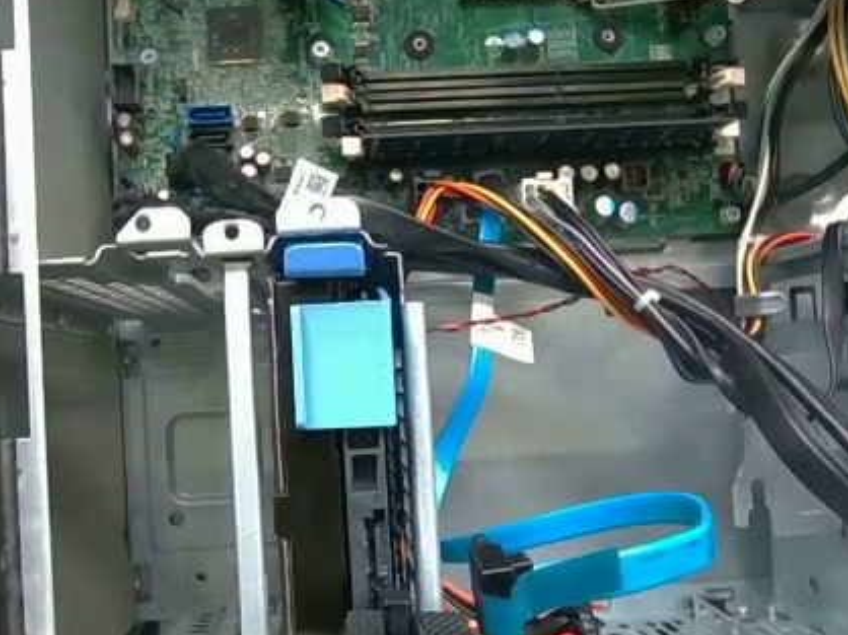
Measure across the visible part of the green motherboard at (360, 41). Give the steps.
Physical span ≈ 24.2 cm
Edges: (110, 41), (729, 41)
Span in the image = 729 - 110 = 619 px
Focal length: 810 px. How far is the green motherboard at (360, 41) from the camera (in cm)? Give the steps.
Distance from the camera = focal length * physical span / span in the image = 810 * 24.2 / 619 = 31.7 cm
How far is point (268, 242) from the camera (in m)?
0.170
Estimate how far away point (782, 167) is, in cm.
32.1
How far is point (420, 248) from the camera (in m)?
0.248
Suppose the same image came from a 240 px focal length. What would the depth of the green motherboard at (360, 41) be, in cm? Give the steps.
Distance from the camera = focal length * physical span / span in the image = 240 * 24.2 / 619 = 9.4 cm
